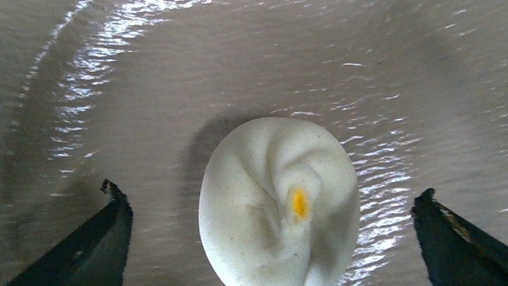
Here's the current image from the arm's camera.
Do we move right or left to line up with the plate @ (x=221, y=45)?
Confirmed: left.
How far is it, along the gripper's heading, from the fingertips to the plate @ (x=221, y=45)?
I'd say 4.7 centimetres.
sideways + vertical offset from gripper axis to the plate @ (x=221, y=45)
Shift 1.4 centimetres to the left and 3.2 centimetres up.
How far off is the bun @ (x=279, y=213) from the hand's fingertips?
0.6 centimetres, roughly.
